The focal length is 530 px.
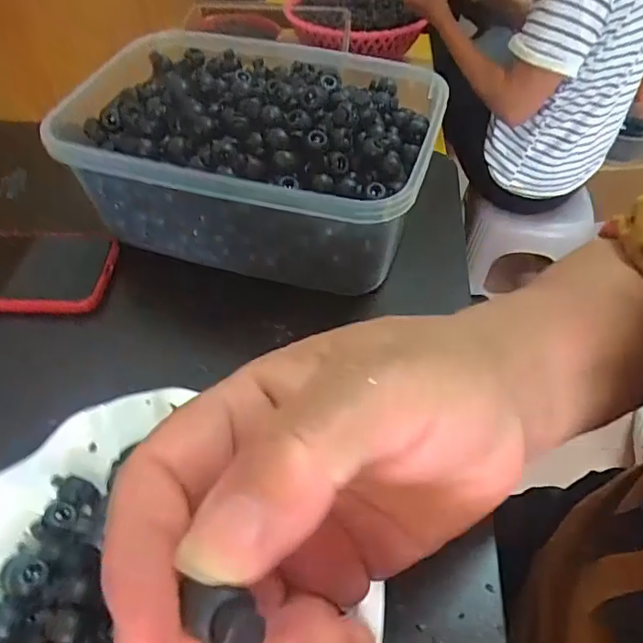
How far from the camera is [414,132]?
14.19 inches

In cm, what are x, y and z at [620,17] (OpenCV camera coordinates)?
(42.2, -42.9, 75.1)

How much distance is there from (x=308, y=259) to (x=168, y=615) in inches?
10.35

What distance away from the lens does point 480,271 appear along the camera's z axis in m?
1.143

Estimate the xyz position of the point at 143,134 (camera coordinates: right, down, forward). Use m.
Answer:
(-0.109, -0.115, 0.326)

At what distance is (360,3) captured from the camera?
1006 millimetres

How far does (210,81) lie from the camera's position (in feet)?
1.169

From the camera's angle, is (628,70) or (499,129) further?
(499,129)

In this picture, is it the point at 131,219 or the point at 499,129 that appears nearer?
the point at 131,219

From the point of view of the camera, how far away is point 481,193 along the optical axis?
40.87 inches

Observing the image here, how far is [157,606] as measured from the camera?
9.7 cm

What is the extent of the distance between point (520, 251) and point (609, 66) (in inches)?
15.22

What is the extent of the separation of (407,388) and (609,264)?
0.193 m

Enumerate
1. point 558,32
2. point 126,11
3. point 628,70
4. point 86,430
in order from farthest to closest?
point 126,11 → point 628,70 → point 558,32 → point 86,430

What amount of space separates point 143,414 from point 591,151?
38.07 inches

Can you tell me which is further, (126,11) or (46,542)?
(126,11)

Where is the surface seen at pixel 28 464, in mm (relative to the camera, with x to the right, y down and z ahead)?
(-142, 70, 258)

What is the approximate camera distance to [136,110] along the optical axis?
1.106 ft

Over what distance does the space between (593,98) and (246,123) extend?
2.479 feet

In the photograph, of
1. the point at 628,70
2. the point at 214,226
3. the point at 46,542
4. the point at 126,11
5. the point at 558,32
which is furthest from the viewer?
the point at 126,11

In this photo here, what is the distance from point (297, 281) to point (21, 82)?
727 millimetres

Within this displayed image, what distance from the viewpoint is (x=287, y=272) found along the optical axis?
354mm

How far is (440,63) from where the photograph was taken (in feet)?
3.515
